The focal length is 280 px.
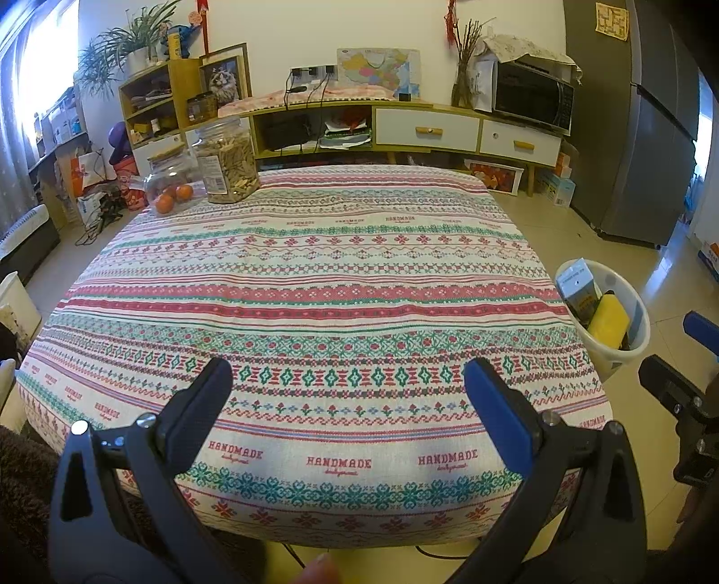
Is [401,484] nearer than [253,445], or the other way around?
[401,484]

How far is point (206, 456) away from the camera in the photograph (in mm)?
144

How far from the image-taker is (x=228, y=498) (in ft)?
0.410

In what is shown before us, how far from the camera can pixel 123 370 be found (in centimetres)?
19.2

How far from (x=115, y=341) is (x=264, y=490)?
230 millimetres

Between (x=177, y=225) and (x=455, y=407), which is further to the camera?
(x=177, y=225)

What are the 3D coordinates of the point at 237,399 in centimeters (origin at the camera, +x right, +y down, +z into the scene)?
(-8.3, 8.8, 18.4)

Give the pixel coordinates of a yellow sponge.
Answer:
[609, 321]

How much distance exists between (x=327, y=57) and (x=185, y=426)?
1501mm

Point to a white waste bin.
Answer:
(636, 315)

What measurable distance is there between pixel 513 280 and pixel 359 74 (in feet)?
4.318

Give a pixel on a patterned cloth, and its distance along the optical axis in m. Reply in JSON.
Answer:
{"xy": [315, 279], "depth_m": 0.284}

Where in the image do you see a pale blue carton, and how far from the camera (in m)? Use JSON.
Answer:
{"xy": [578, 285], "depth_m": 0.245}

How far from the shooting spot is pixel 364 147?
1084 millimetres

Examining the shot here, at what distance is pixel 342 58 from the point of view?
103.0 centimetres

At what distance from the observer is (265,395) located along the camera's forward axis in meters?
0.188

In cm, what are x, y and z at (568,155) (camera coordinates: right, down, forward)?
(118.4, -68.0, 101.1)

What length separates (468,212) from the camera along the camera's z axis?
386 millimetres

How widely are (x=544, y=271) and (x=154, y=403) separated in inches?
17.49

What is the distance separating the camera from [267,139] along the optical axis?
1.131m

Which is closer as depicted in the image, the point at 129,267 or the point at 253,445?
the point at 253,445
